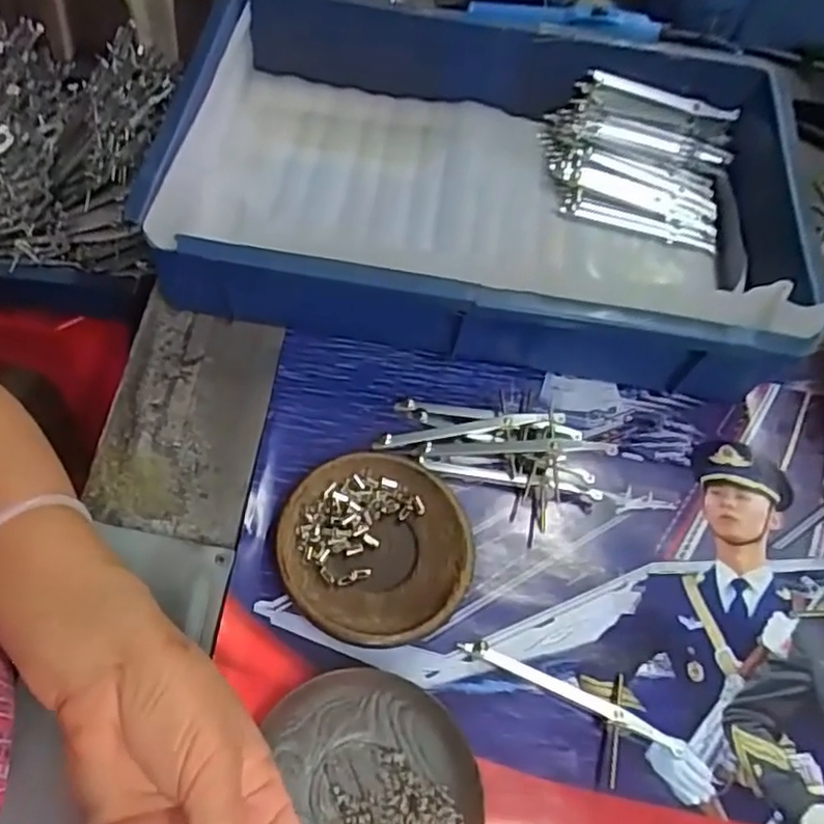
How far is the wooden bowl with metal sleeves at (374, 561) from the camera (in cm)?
39.6
